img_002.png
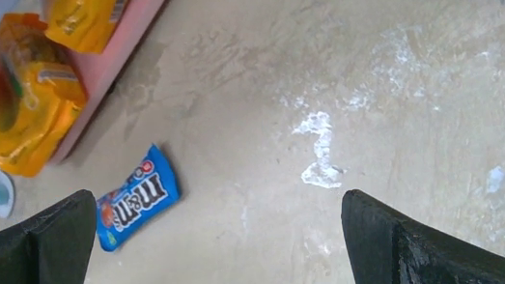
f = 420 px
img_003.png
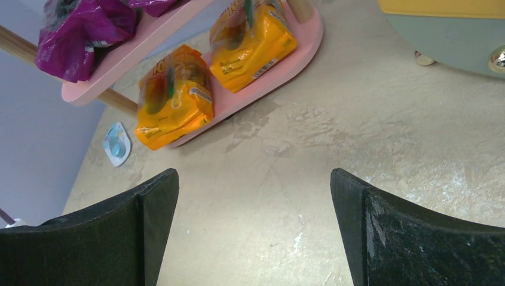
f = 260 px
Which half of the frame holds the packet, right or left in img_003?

left

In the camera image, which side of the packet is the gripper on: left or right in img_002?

right

